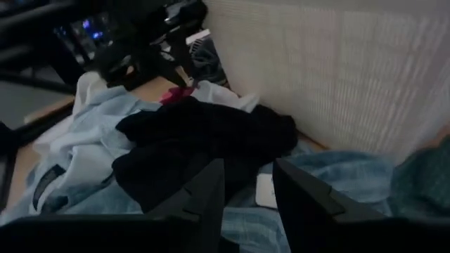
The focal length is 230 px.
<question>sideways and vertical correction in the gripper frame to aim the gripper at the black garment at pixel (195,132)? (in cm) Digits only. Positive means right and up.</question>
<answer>-4.4, -3.4</answer>
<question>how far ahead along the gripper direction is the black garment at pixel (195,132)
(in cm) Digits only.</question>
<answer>12.8</answer>
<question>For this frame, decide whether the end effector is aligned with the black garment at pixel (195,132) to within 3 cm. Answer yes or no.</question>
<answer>no</answer>
